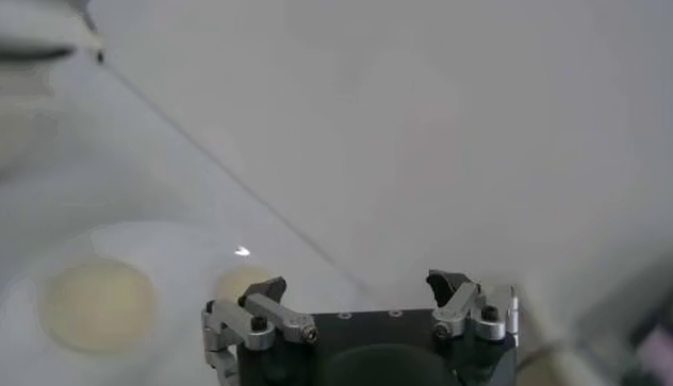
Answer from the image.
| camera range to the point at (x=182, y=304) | 0.37 m |
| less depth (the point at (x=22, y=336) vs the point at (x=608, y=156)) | The point at (x=22, y=336) |
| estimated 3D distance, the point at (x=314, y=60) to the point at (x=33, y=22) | 0.38 m |
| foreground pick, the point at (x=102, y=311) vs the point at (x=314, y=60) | The point at (x=102, y=311) |
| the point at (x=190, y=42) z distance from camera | 0.60 m |
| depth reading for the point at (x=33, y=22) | 0.23 m |
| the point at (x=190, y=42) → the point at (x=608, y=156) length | 0.69 m |
